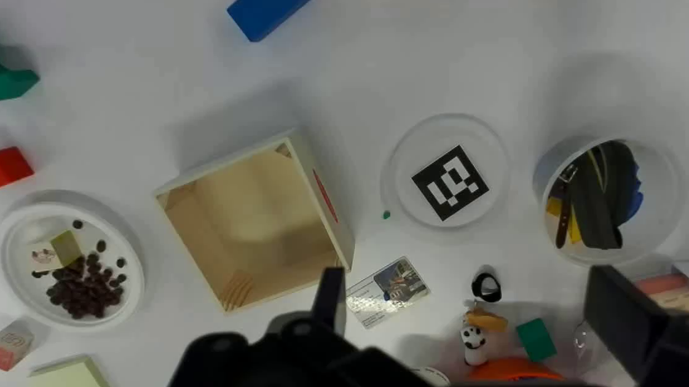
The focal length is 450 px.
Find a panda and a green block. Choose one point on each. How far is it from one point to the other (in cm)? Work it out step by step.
Panda: pixel (474, 341), depth ≈ 48.6 cm
Green block: pixel (531, 332), depth ≈ 48.0 cm
Gap in the image plane ≈ 6.1 cm
Depth gap = 48.6 - 48.0 = 0.6 cm
Straight-line distance = sqrt(gap in the image plane^2 + depth gap^2) = sqrt(6.1^2 + 0.6^2) = 6.1 cm
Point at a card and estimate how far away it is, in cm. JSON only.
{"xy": [393, 289], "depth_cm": 48.6}
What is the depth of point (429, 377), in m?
0.510
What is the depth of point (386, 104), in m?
0.410
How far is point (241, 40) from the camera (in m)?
0.390
